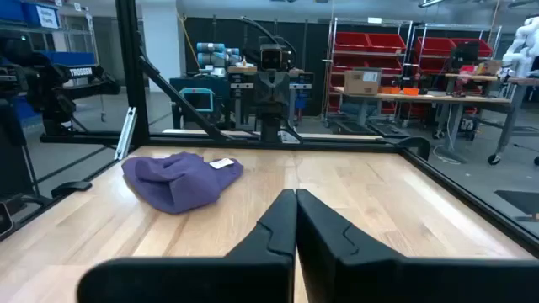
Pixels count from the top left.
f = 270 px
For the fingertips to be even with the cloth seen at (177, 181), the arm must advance 0.287 meters.
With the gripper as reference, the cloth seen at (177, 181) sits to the left.
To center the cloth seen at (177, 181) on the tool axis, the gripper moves 0.156 meters left and 0.136 meters down.
